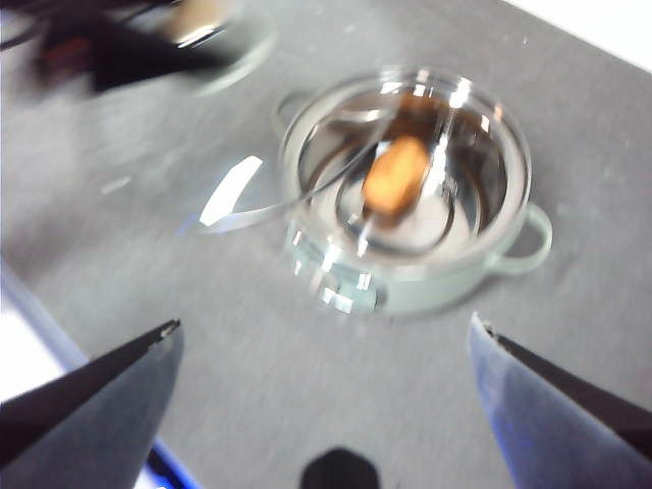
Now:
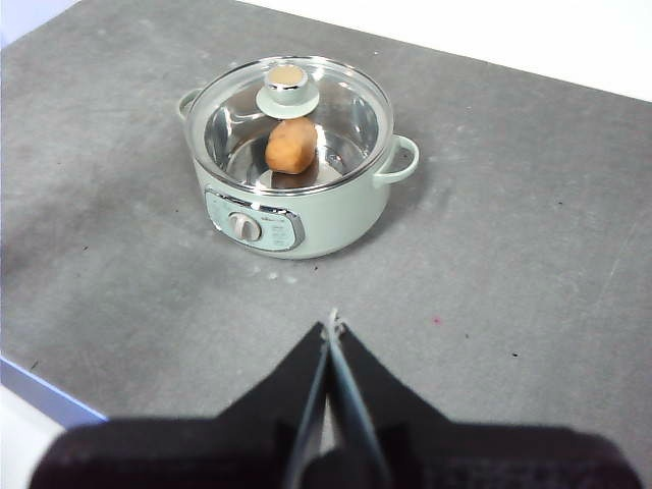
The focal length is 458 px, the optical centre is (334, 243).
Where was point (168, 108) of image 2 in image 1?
[269, 78]
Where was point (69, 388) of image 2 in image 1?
hidden
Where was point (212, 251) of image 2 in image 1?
[284, 271]
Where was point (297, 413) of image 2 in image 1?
on the gripper
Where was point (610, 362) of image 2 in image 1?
out of view
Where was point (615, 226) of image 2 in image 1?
out of view
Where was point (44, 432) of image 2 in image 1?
hidden
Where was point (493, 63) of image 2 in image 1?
out of view
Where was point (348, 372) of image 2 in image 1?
on the gripper
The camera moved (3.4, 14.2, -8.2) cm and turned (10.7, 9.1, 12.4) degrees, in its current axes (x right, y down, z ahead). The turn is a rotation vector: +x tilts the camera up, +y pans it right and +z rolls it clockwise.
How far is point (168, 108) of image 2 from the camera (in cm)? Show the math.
Match in image 1: (269, 78)
Lens distortion: small
Without the rotation = (269, 78) rotated by (-10.7, -9.1, -12.4) degrees = (172, 190)
Disparity in y = 190 - 108 = 82 px
Pixels from centre = 190 - 243 = -53 px
Depth = (focal length * move down - pixels from centre * move ahead) / disparity = (458 * 14.2 - (-53) * (-8.2)) / 82 = (6503.6 - 434.6) / 82 = 6069 / 82 = 74.0 cm
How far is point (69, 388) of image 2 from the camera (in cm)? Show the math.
Match in image 1: hidden, so can't triangulate
Depth ~ 48.5 cm
